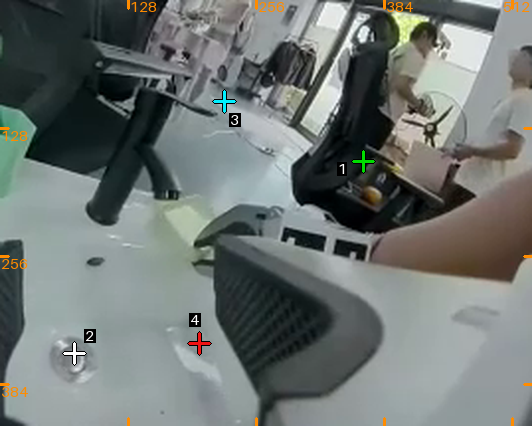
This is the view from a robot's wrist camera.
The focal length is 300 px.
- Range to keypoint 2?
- 22 cm
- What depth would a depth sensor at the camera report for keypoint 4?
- 32 cm
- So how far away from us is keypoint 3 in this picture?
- 408 cm
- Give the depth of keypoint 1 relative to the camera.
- 129 cm
